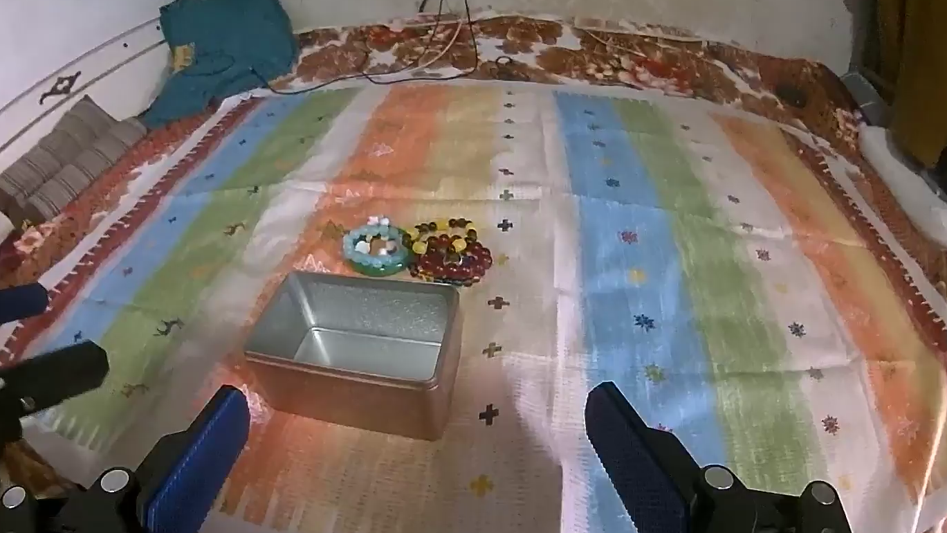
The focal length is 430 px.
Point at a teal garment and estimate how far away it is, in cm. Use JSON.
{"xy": [238, 31], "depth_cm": 95.5}
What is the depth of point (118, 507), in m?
0.06
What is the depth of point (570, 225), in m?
0.44
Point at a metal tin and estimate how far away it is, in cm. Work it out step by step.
Pixel: (362, 353)
Opposite edges: (341, 423), (362, 277)
Apparent size = √((362 − 341)² + (423 − 277)²) = 148 px
Real size ≈ 11.3 cm
Distance from the camera = focal length × real size ÷ apparent size = 430 × 11.3 ÷ 148 = 32.8 cm
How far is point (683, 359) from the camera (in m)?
0.31
